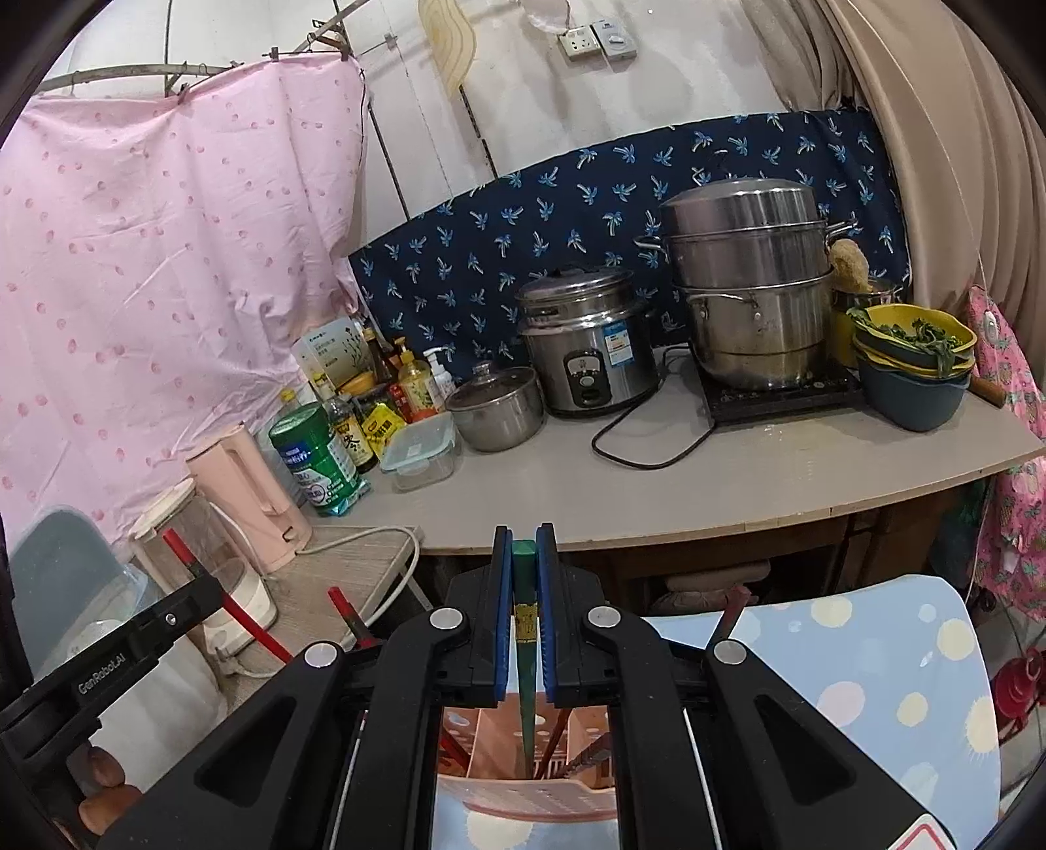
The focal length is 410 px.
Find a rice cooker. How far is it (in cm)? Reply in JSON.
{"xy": [582, 325], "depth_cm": 67.8}
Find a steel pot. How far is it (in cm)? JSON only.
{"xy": [499, 411], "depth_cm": 74.1}
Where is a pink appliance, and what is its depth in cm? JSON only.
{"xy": [234, 476], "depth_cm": 51.8}
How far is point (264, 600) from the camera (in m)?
0.467
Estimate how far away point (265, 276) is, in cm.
76.1
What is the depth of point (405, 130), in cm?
87.1
